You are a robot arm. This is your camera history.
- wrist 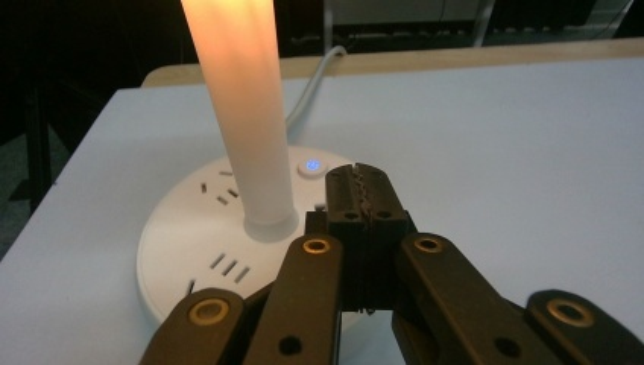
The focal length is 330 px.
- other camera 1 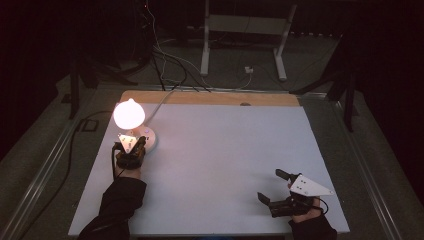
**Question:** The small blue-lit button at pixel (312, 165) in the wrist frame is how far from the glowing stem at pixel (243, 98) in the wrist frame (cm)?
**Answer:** 8.3

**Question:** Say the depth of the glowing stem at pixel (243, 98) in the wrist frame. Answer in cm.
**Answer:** 9.7

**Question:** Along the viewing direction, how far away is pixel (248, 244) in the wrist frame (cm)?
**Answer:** 14.2

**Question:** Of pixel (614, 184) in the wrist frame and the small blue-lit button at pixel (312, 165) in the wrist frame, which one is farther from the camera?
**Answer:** pixel (614, 184) in the wrist frame

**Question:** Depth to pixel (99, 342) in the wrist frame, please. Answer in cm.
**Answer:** 14.2

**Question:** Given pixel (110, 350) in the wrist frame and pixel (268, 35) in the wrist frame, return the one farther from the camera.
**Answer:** pixel (110, 350) in the wrist frame

